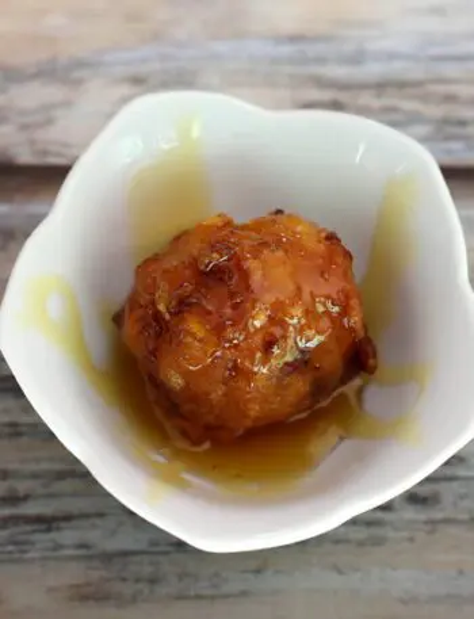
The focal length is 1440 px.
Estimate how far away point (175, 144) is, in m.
0.283
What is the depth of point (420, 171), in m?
0.275
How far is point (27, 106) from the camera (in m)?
0.325
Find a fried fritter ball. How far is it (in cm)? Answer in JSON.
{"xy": [247, 325], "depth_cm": 25.6}
